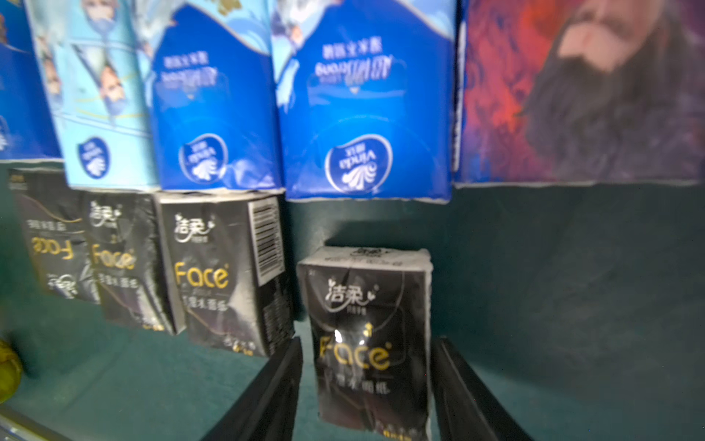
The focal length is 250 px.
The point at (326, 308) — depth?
0.084 m
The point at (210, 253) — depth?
0.095 m
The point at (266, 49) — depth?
0.074 m
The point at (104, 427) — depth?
0.182 m
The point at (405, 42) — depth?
0.062 m
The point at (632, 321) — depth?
0.086 m
